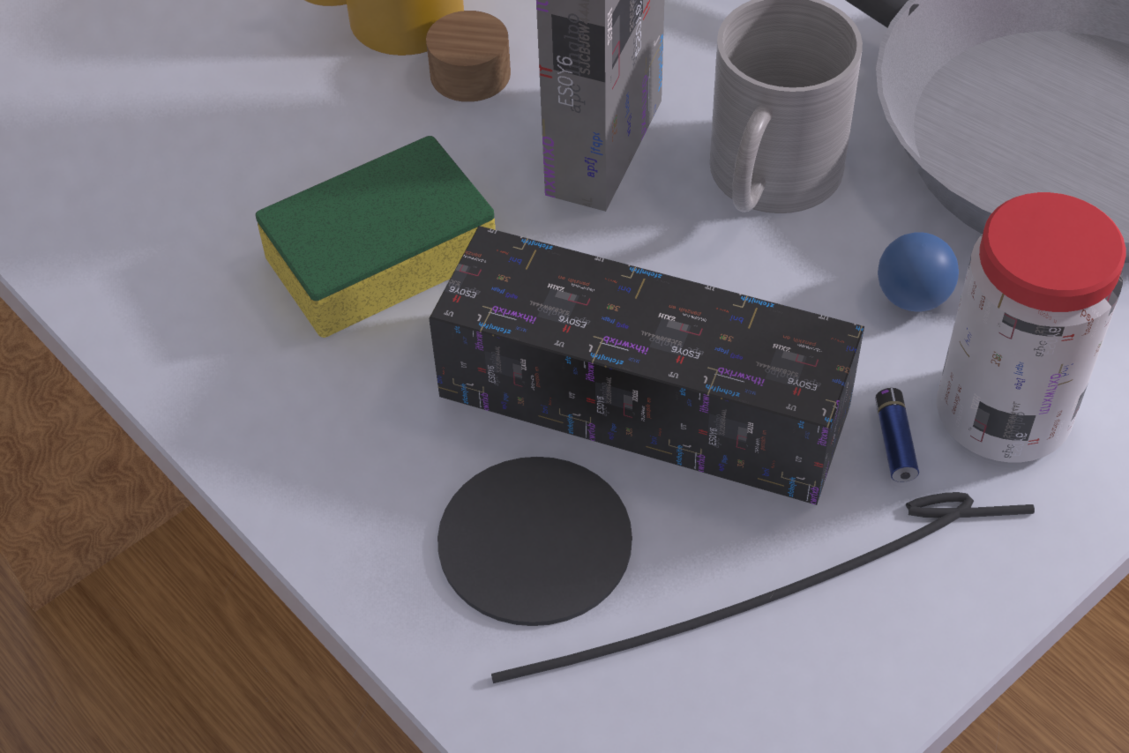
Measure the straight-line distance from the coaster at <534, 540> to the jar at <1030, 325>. 25.9 cm.
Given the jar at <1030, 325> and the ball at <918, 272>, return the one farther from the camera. The ball.
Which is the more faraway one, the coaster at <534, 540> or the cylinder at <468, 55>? The cylinder.
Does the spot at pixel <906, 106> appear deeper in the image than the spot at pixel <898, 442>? Yep.
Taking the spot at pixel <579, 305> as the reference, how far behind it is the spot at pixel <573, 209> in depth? 13.1 cm.
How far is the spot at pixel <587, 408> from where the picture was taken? 87.6 cm.
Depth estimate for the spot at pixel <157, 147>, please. 103.6 cm.
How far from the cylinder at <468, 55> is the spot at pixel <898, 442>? 35.7 cm.
